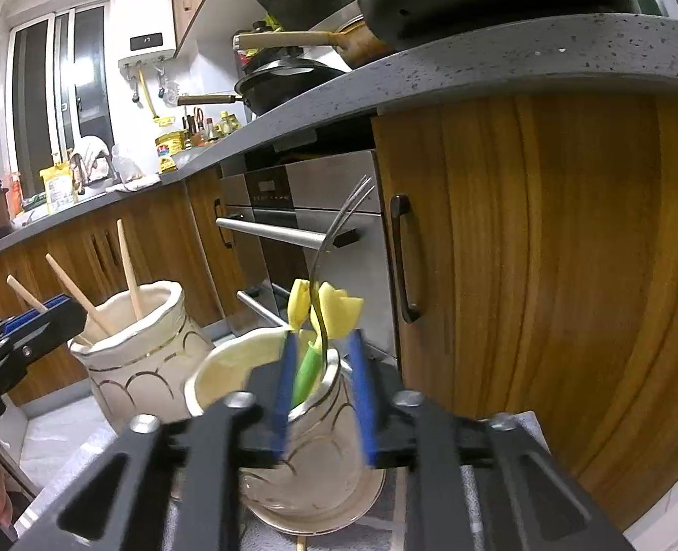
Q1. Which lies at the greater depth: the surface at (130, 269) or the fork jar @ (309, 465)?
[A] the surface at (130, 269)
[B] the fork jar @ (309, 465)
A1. A

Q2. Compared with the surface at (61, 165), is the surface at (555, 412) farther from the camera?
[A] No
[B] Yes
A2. A

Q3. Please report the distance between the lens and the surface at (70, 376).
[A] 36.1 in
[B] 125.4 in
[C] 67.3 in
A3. A

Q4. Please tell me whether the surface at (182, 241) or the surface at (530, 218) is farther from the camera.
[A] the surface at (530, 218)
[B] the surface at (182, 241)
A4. B

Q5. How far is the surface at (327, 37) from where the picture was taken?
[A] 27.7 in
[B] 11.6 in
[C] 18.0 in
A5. C

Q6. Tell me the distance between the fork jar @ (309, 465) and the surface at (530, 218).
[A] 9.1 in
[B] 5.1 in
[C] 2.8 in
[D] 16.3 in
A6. A

